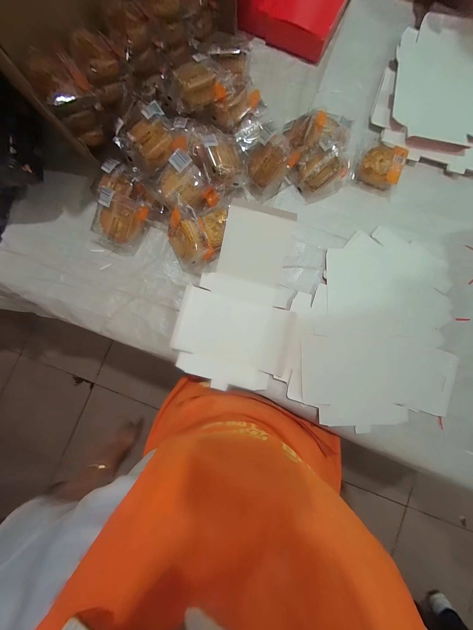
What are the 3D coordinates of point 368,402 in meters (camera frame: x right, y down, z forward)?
(0.253, 0.168, 0.415)

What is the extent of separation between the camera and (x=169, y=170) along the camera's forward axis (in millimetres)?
387

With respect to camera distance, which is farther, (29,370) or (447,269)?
(29,370)

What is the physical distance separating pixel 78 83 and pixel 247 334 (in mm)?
503

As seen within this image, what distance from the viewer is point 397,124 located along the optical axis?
455 millimetres

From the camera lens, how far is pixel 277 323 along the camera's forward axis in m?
0.43

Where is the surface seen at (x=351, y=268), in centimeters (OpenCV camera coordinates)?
(23.2, -9.3, 43.5)

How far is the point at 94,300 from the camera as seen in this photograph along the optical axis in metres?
0.44

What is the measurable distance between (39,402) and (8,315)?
47.9 cm

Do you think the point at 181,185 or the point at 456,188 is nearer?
the point at 181,185

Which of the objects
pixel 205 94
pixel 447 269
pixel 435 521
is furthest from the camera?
pixel 435 521

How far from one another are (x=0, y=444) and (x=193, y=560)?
1.61m

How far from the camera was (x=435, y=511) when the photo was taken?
98.6 cm

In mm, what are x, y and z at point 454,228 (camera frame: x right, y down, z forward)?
(463, -184, 460)

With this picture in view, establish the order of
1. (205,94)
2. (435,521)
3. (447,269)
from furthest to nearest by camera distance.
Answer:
1. (435,521)
2. (447,269)
3. (205,94)

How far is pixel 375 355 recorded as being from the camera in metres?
0.43

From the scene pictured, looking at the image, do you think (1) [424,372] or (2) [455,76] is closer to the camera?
(1) [424,372]

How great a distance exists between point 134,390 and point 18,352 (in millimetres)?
615

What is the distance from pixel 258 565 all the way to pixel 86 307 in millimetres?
472

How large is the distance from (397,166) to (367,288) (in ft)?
0.80

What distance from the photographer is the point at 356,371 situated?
0.42m

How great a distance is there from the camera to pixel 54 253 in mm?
452

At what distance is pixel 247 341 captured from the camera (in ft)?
1.45
